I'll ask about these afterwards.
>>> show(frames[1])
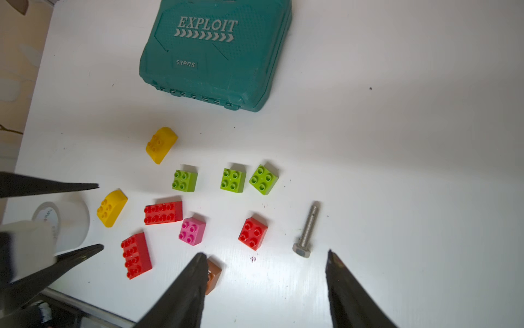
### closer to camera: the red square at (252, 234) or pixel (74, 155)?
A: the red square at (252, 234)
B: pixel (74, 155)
A

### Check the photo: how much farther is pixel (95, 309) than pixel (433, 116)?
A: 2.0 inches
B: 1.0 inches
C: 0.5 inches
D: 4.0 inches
D

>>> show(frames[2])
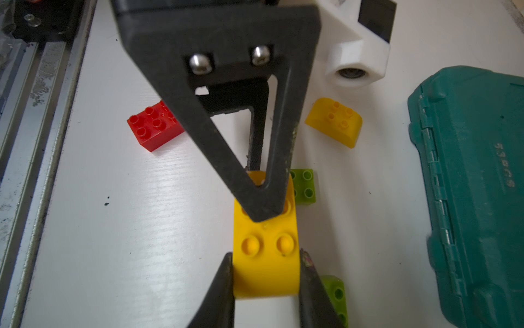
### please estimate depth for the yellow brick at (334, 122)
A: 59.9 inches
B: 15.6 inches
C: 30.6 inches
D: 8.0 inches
D

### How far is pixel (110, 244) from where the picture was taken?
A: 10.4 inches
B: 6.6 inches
B

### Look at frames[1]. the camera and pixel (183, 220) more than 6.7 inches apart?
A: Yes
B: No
A

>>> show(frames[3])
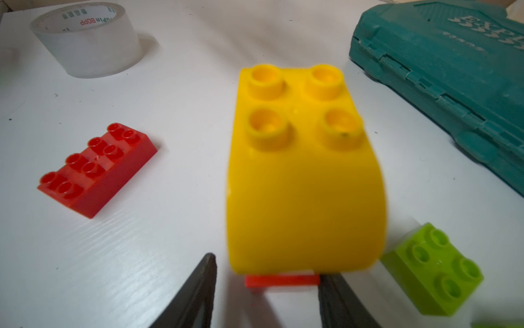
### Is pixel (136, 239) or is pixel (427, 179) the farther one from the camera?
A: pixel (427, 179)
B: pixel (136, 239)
A

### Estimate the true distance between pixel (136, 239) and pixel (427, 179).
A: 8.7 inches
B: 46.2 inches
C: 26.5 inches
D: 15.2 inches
A

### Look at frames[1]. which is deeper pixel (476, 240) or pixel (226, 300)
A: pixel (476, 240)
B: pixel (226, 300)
B

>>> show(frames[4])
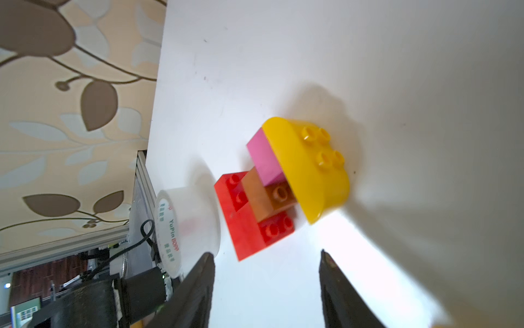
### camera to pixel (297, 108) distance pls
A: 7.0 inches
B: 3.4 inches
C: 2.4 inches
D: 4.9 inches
D

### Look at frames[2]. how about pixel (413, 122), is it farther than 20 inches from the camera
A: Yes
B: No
B

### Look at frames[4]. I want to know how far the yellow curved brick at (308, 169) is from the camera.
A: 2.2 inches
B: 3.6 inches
B

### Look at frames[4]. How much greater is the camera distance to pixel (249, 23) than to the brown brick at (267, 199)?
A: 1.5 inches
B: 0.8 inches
A

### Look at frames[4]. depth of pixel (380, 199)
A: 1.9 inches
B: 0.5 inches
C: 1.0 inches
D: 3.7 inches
D

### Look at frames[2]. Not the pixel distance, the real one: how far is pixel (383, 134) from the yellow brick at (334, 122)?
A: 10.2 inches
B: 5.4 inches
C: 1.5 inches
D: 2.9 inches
D

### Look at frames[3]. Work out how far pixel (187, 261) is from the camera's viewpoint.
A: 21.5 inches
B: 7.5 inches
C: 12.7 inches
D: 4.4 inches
D

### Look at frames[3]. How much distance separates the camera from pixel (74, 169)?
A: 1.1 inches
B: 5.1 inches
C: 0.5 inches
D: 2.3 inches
B

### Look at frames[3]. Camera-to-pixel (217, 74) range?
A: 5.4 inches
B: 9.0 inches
B

